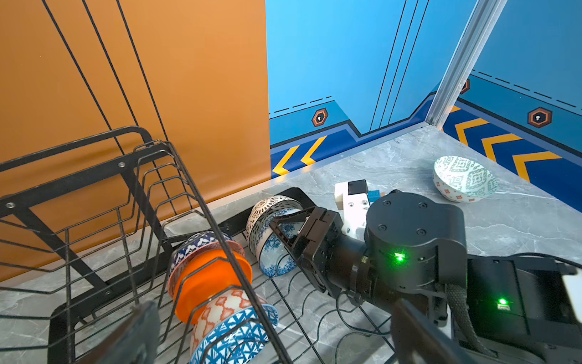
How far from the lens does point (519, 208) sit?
1.823 feet

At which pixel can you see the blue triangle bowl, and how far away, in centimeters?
[235,346], 32.8 centimeters

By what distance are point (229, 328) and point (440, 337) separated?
241mm

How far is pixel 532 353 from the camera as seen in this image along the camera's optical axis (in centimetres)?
17.6

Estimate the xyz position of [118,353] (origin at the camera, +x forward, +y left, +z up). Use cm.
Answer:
(6.5, 4.9, -4.5)

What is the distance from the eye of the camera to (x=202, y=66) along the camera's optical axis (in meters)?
0.375

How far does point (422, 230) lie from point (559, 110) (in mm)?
681

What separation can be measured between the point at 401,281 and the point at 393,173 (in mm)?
462

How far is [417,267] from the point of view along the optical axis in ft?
0.610

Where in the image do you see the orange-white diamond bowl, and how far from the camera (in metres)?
[228, 308], 0.270 metres

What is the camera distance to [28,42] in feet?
0.852

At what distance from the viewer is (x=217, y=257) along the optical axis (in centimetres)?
31.6

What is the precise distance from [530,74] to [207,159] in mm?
781

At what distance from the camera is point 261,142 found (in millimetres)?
531

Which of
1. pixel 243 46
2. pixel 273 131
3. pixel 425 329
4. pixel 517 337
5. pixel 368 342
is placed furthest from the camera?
pixel 273 131

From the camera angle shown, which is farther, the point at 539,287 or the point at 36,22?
the point at 36,22

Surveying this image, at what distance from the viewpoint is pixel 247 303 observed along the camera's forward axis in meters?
0.278

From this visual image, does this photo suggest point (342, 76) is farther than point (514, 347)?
Yes

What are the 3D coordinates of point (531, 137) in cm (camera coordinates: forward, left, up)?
(64.1, -60.4, 10.6)

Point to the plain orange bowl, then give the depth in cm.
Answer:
(213,279), 31.2 cm
